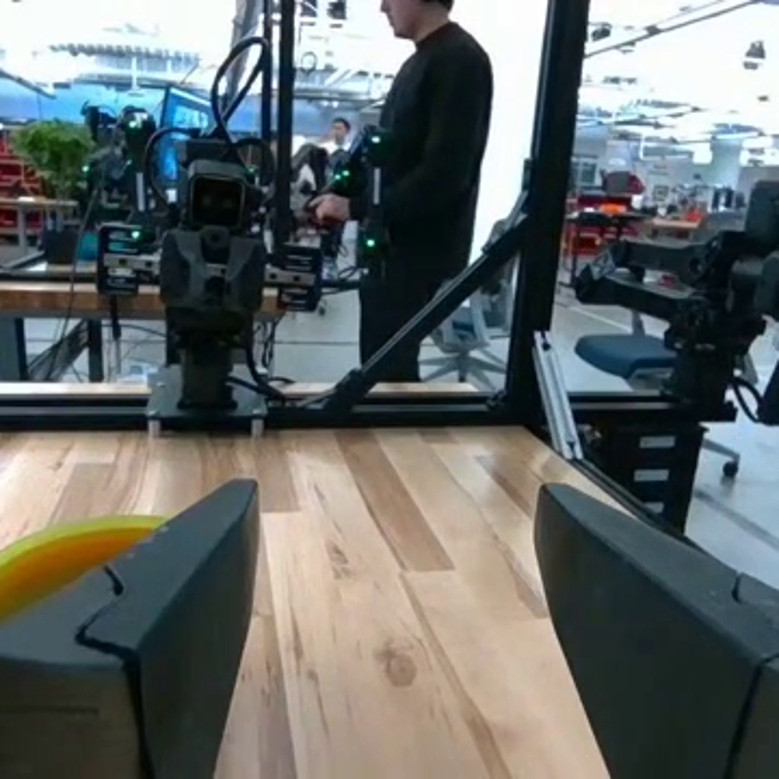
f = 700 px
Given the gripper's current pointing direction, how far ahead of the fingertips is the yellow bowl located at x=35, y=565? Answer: About 0.180 m, forward only.
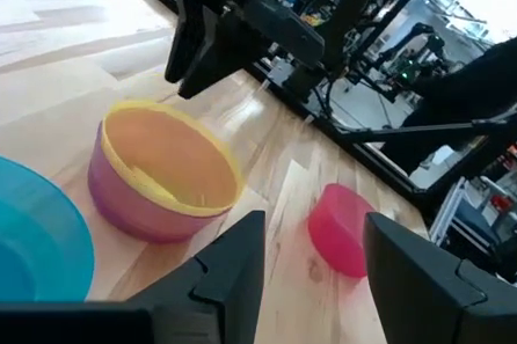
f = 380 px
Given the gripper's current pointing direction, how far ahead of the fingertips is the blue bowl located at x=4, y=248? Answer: About 0.085 m, forward only.
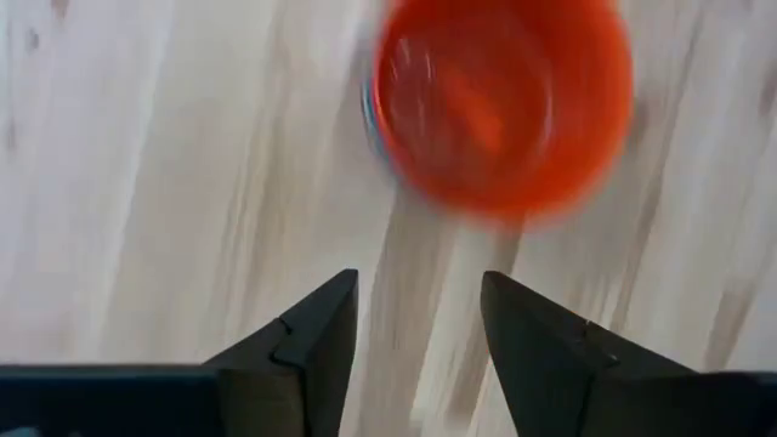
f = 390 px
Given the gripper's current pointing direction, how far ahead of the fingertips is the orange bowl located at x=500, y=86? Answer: About 0.152 m, forward only.
